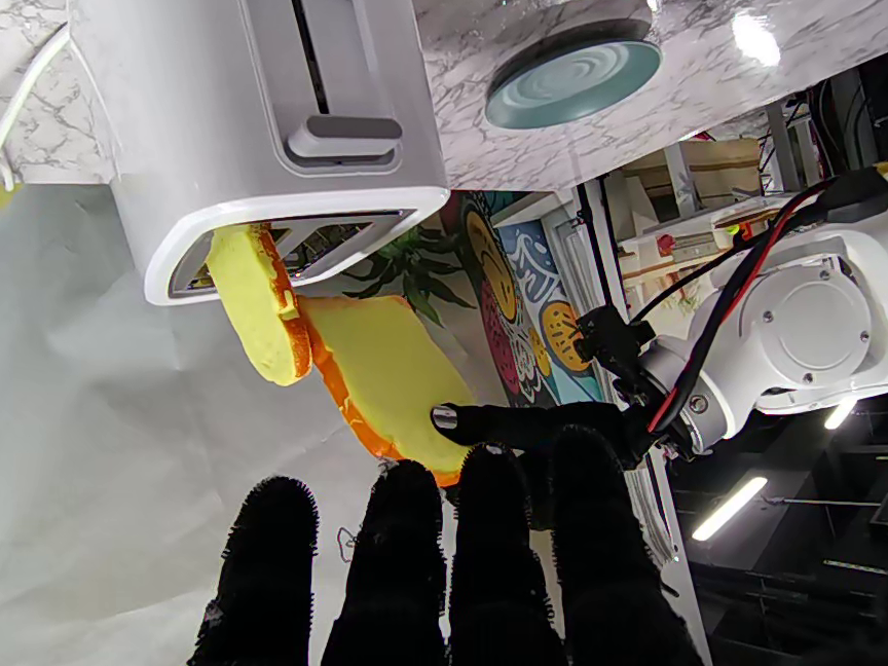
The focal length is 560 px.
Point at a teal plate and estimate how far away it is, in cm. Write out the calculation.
Location: (577, 83)
Endpoints: (485, 114), (660, 56)
Span in pixels = sqrt((660 - 485)**2 + (114 - 56)**2) = 184 px
True span ~ 18.0 cm
Depth = focal length * true span / span in pixels = 560 * 18.0 / 184 = 54.8 cm
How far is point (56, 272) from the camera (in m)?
0.795
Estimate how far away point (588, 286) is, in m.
1.506
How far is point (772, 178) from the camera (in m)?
3.333
